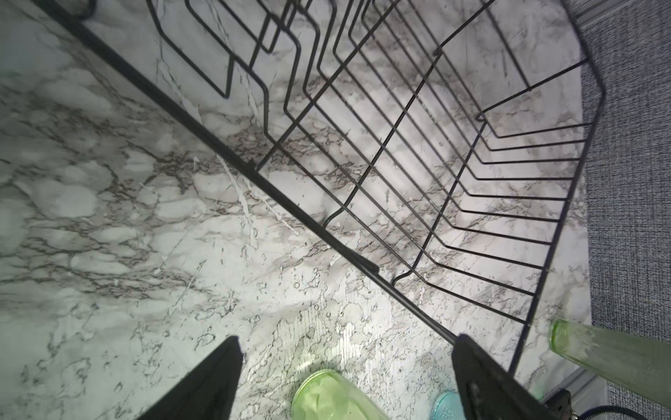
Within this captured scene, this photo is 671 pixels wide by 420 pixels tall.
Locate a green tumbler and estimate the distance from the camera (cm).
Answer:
[326,396], 20.5 cm

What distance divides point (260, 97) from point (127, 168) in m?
0.12

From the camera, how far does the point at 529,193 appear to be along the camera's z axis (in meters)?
0.42

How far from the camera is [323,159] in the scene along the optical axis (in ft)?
0.80

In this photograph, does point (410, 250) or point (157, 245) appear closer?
point (157, 245)

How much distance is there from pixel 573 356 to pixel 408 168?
1.464ft

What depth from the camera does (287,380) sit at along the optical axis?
8.84 inches

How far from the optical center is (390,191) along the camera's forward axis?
0.28m

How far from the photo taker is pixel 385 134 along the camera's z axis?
0.28 metres

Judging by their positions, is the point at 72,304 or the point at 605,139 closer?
the point at 72,304

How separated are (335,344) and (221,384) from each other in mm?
187

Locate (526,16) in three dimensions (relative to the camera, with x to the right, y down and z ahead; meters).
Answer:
(0.324, -0.335, 0.420)

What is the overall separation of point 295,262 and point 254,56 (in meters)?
0.18

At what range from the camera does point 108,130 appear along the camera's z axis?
169 mm

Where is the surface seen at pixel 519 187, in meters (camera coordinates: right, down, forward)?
(0.301, -0.046, 0.404)

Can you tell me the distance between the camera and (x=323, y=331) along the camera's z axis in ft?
0.79

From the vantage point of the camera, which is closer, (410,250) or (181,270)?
(181,270)

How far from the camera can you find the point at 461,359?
86 millimetres
